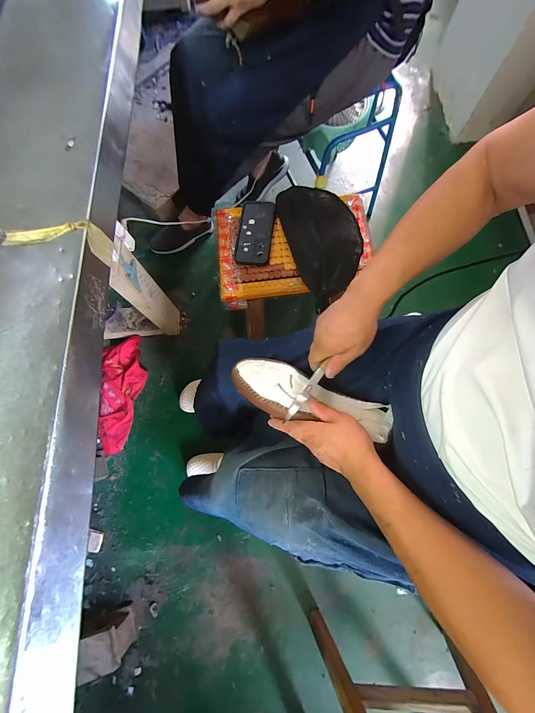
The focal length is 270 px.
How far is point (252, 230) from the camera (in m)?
0.626
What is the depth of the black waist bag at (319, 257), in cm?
60.8
